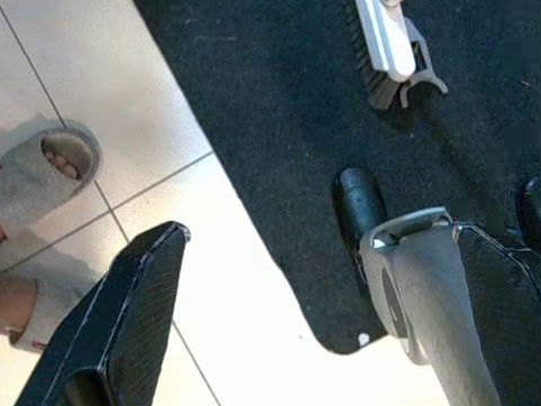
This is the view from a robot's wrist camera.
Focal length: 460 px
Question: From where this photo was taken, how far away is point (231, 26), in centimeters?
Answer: roughly 62.1 cm

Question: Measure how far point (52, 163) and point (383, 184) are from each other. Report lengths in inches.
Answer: roughly 17.6 in

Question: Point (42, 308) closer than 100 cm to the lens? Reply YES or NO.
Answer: YES

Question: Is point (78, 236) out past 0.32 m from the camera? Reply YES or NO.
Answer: YES

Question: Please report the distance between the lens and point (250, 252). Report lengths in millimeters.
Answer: roughly 655 mm

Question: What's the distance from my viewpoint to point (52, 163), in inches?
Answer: roughly 24.2 in

